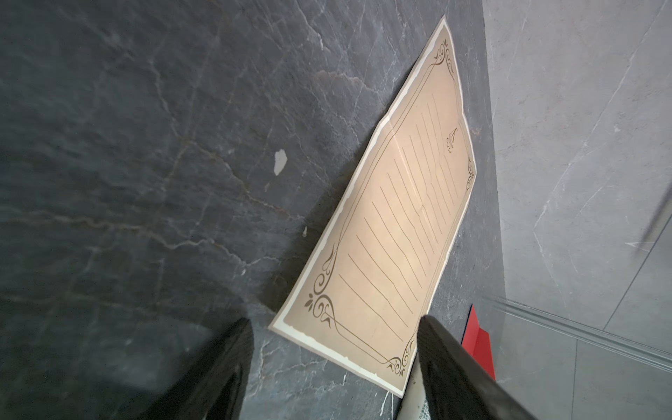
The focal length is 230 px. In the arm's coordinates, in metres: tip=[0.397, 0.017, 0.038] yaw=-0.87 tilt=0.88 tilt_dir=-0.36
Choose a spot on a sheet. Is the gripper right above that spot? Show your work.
Sheet: at (358, 302)
Where the gripper would land: (299, 314)
Error right in the image ≈ 0.053 m
Error up in the image ≈ -0.016 m (measured in the arm's xy plane; from this camera angle, the point appears above the landing spot)
Image right, in the arm's axes = (cos(yaw), sin(yaw)) = (cos(-0.87), sin(-0.87)) = (0.645, -0.764)
Image up, in the arm's axes = (-sin(yaw), cos(yaw)) = (0.764, 0.645)
Move = error right · image right + error up · image up = 0.053 · (0.645, -0.764) + (-0.016) · (0.764, 0.645) = (0.022, -0.051) m
Goal = tip + move = (0.397, 0.017) + (0.022, -0.051) = (0.419, -0.034) m
Distance to move = √(0.022² + (-0.051)²) = 0.056 m
Lined up (within 0.02 m)? 0.056 ≥ 0.02, so no
